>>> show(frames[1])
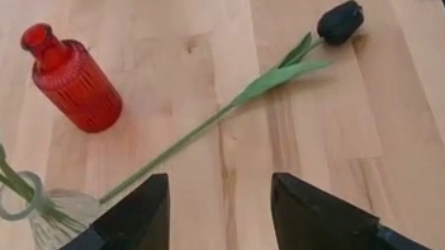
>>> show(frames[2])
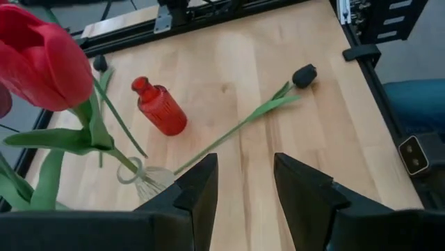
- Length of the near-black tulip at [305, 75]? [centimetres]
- 4.7 cm.
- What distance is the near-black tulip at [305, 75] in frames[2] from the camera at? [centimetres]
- 39.7 cm.
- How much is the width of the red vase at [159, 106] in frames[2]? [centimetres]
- 5.5 cm.
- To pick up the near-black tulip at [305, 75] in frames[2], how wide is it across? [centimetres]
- 3.2 cm.
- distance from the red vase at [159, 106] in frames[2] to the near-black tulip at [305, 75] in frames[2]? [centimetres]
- 25.8 cm.
